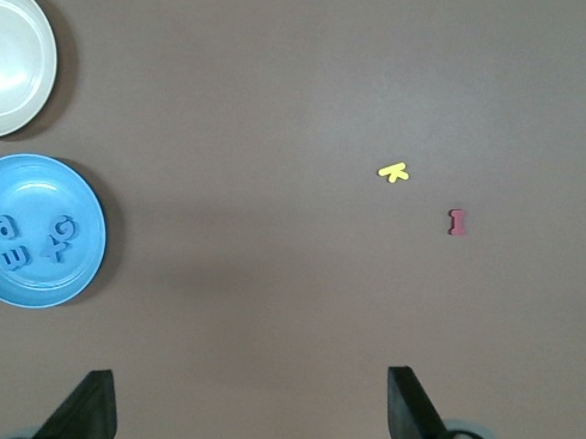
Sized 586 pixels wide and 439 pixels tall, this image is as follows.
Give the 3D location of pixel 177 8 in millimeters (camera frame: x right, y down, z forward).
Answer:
(-144, -262, 563)

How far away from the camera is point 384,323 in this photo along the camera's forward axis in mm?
610

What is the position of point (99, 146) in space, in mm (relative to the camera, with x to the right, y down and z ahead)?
(-249, -94, 588)

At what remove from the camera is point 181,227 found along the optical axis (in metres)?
0.600

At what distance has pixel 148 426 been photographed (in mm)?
637

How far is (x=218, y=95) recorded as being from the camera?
1.890 feet

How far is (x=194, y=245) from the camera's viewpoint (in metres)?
0.602

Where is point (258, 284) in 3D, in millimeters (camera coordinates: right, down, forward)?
(-45, 84, 607)

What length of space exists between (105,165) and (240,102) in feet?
0.636

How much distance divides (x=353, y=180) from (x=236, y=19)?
0.247 metres

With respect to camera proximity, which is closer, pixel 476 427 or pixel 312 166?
pixel 312 166

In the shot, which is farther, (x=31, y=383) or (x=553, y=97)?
(x=31, y=383)

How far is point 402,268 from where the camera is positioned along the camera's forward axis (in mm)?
599

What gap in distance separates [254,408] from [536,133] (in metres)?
0.509

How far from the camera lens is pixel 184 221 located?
1.963 ft

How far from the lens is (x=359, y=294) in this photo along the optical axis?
1.986 feet

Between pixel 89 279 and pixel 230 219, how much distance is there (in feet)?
0.641

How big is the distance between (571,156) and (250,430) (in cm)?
54.7

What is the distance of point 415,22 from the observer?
558mm

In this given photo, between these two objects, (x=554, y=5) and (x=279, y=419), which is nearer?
(x=554, y=5)

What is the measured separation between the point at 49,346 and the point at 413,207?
521mm
